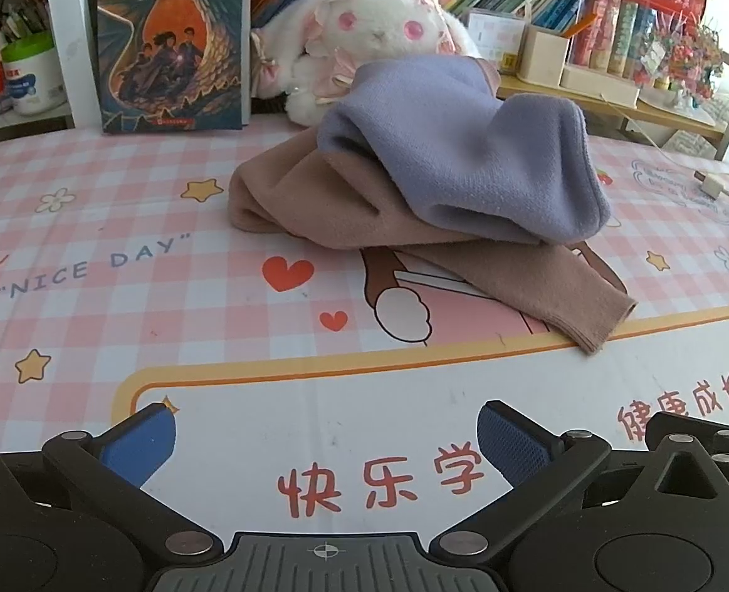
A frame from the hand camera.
Which sits further from the lens, pixel (221, 124) or pixel (583, 325)?
Answer: Of pixel (583, 325) and pixel (221, 124), the one with the larger depth is pixel (221, 124).
Taking depth into account, what's the distance between pixel (221, 124) and pixel (492, 344)?
Answer: Going straight from pixel (221, 124) to pixel (492, 344) covers 320 mm.
How much farther away does pixel (668, 108) sit than pixel (474, 267)?
Answer: How much farther pixel (668, 108) is than pixel (474, 267) from the camera: 254 mm.
Judge whether pixel (42, 252) lies more than 700 mm away from the camera. Yes or no?
Answer: No
Find the real distance, not the image one, between pixel (474, 267) and pixel (42, 252).
Answer: The vector from pixel (474, 267) to pixel (42, 252) has a length of 317 mm.
Let me check the distance from pixel (494, 360) to pixel (583, 325).
Answer: As the crow flies, pixel (494, 360) to pixel (583, 325) is 71 mm.
Please tell me the depth of pixel (494, 360) as seen from the camera.
Answer: The distance between the lens and pixel (494, 360) is 266 mm.
